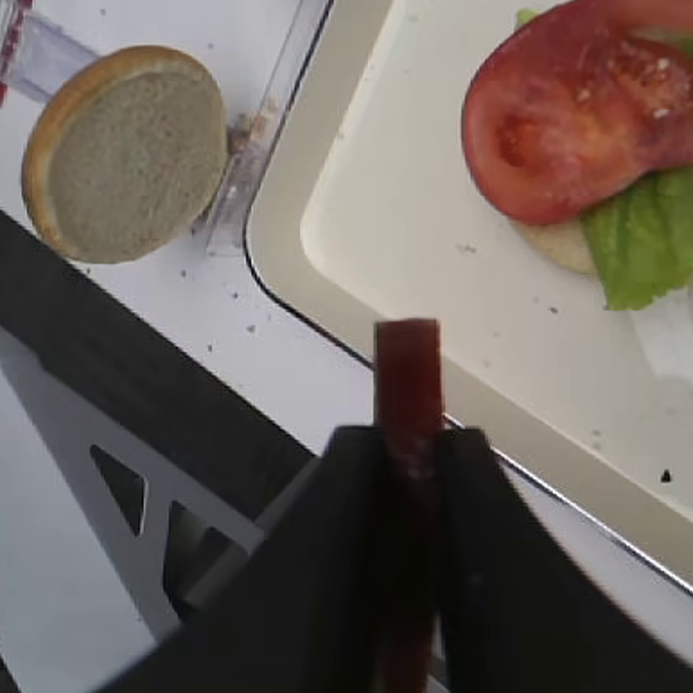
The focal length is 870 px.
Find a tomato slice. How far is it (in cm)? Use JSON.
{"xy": [580, 106], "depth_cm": 27.2}
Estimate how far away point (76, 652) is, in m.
0.471
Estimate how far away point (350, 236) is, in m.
0.346
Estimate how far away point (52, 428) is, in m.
0.431
